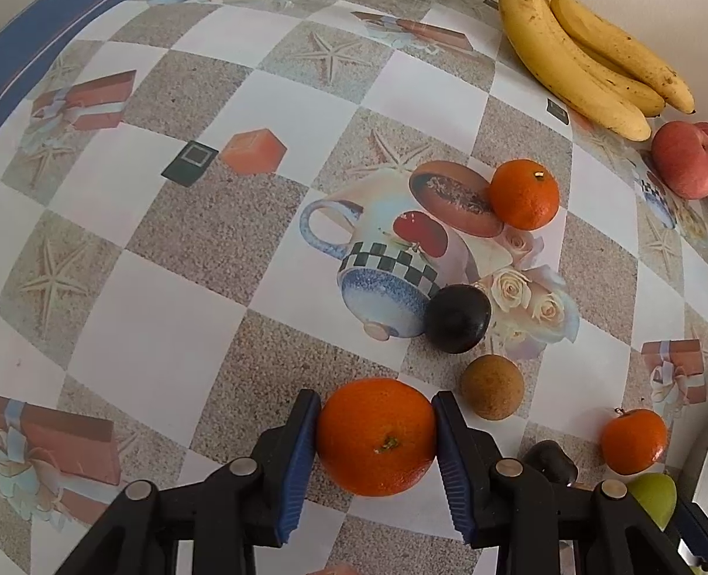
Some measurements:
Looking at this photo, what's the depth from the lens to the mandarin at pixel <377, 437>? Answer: About 3.6 inches
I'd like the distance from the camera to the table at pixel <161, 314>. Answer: About 5.1 inches
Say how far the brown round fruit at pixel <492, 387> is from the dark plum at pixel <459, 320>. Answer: About 1.1 inches
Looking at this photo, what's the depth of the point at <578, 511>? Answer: About 2.3 inches
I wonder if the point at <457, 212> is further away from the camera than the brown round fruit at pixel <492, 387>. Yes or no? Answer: Yes
